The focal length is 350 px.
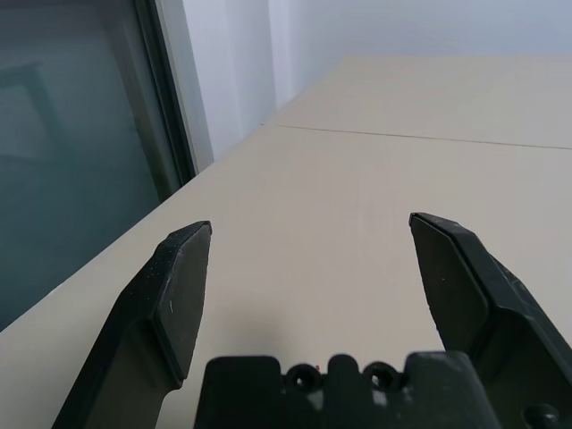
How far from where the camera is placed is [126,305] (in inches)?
3.18

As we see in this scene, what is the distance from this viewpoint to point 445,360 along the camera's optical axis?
6.4 centimetres

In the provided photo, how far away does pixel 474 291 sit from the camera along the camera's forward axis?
3.33 inches

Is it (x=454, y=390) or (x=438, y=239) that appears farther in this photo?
(x=438, y=239)

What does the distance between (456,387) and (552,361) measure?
2.2 centimetres

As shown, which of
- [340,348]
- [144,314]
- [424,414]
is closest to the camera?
[424,414]

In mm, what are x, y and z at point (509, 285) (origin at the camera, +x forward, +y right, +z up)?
(82, 52, -16)

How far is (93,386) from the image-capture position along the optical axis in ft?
0.212

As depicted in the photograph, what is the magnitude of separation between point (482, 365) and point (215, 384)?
0.062 m

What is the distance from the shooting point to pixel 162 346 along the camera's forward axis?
82 millimetres

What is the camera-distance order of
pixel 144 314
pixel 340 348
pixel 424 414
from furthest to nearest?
1. pixel 340 348
2. pixel 144 314
3. pixel 424 414

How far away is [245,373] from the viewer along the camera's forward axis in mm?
63

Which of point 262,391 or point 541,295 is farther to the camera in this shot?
point 541,295

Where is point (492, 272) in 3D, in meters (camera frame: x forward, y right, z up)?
(0.086, 0.050, -0.014)

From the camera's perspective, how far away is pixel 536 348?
0.230 ft

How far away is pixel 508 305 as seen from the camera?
0.252ft

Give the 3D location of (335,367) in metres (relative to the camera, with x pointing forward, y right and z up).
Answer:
(0.064, 0.009, -0.027)

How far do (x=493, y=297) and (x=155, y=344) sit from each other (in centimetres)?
7.8

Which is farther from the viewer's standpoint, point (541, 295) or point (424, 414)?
point (541, 295)

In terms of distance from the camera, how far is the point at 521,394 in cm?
7.3

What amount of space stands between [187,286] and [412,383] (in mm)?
64
